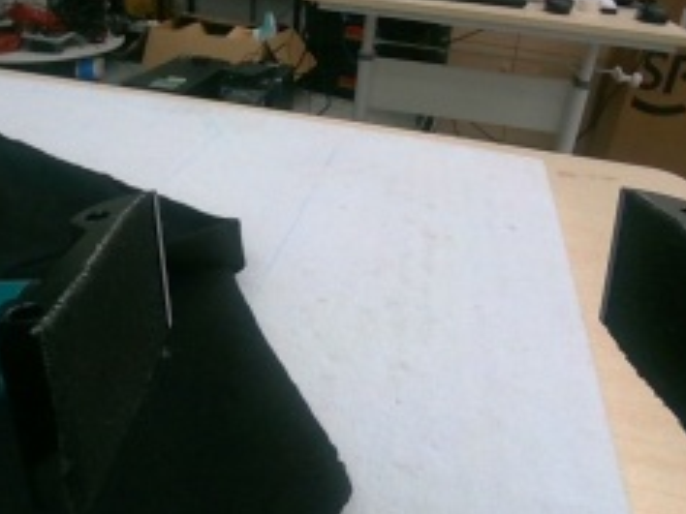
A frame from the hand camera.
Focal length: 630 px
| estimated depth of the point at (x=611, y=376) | 8.8 inches |
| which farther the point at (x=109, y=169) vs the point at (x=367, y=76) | The point at (x=367, y=76) |
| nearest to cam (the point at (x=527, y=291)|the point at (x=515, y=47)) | The point at (x=527, y=291) |
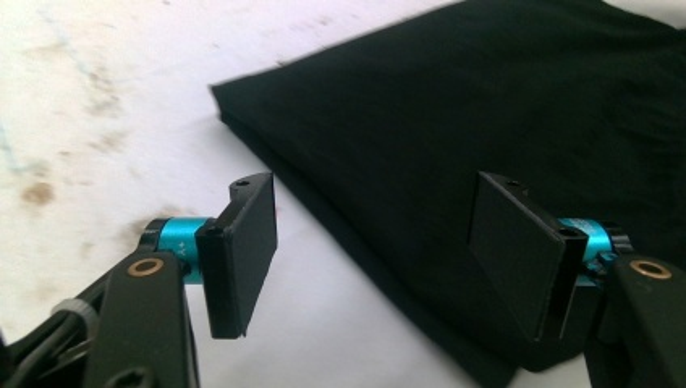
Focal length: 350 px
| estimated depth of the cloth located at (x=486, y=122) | 7.9 inches |
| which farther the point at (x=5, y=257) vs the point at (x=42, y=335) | The point at (x=5, y=257) |
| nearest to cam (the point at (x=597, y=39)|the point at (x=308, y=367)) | The point at (x=308, y=367) |
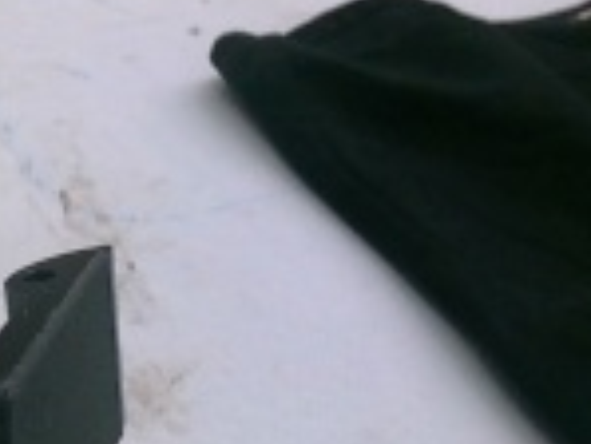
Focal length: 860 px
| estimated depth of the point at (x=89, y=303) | 3.8 inches |
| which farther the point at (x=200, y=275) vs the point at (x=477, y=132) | The point at (x=477, y=132) |
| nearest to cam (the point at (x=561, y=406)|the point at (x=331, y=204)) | The point at (x=561, y=406) |
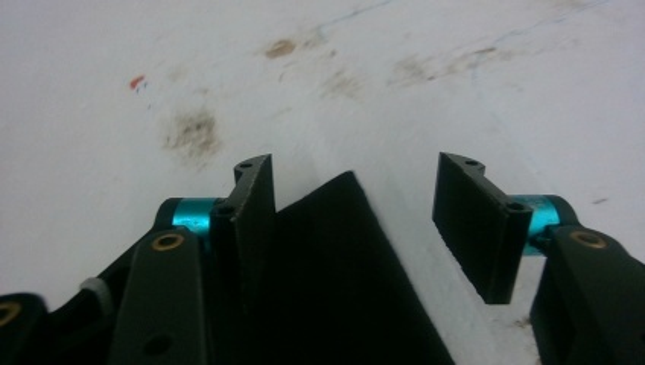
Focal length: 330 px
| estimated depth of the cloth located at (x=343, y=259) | 4.3 inches |
